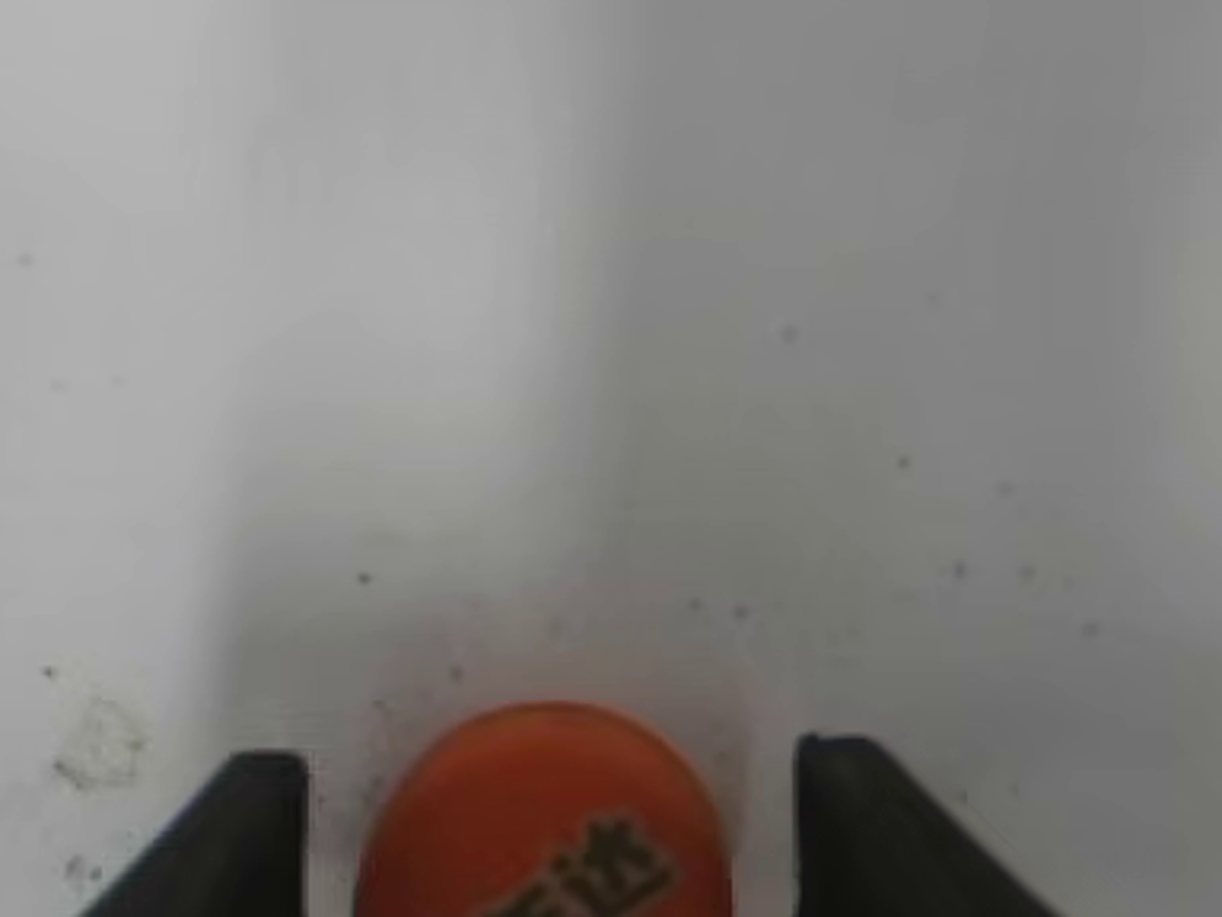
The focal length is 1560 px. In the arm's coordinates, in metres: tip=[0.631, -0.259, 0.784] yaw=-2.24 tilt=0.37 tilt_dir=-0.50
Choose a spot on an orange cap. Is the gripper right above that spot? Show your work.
Orange cap: pixel (545, 902)
Going straight down, the gripper lands at: (552, 868)
Gap right in the image ~ 0.000 m
Gap up in the image ~ 0.001 m
Image right, in the arm's axes = (cos(yaw), sin(yaw)) = (cos(-2.24), sin(-2.24)) = (-0.620, -0.784)
Image up, in the arm's axes = (-sin(yaw), cos(yaw)) = (0.784, -0.620)
Move = gap right * image right + gap up * image up = 0.000 * (-0.620, -0.784) + 0.001 * (0.784, -0.620) = (0.001, -0.001) m
New position = tip + move = (0.631, -0.259) + (0.001, -0.001) = (0.632, -0.260) m
Distance to move = sqrt(0.001**2 + (-0.001)**2) = 0.001 m
Lined up (within 0.02 m)? 0.001 < 0.02, so yes
